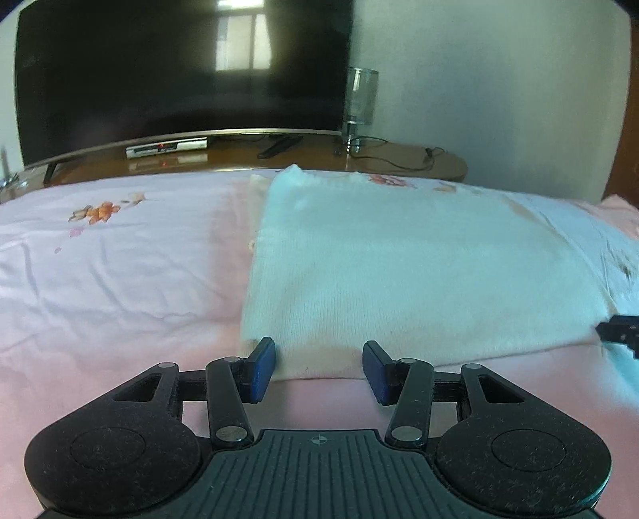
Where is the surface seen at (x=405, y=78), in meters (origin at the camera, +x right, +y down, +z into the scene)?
(0.319, -0.708, 0.895)

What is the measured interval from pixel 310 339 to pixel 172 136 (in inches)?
32.79

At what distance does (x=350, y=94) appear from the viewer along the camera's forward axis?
2.710ft

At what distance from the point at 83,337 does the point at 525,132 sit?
1.545 metres

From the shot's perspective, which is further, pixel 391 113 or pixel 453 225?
pixel 391 113

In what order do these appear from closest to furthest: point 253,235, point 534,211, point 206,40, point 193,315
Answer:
1. point 193,315
2. point 253,235
3. point 534,211
4. point 206,40

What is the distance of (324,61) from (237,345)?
2.572 feet

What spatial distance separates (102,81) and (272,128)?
0.585m

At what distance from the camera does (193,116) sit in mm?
713

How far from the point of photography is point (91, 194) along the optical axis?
326 millimetres

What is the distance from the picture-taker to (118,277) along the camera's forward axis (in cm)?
21.4

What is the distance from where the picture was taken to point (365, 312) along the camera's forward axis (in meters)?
0.180

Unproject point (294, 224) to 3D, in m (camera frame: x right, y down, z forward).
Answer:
(-0.022, -0.042, 0.266)

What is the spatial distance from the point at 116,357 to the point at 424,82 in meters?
1.191

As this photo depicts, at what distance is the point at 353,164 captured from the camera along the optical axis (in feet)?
2.466

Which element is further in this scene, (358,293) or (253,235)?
(253,235)

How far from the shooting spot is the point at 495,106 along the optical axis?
3.106ft

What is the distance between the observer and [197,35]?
572 mm

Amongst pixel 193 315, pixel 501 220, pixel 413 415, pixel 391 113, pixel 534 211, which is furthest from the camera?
pixel 391 113

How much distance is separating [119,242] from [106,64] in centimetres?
79.2

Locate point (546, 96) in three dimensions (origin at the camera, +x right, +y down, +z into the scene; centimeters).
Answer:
(105.6, -80.6, 88.8)

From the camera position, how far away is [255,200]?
0.331 meters

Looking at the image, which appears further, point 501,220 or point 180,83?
point 180,83
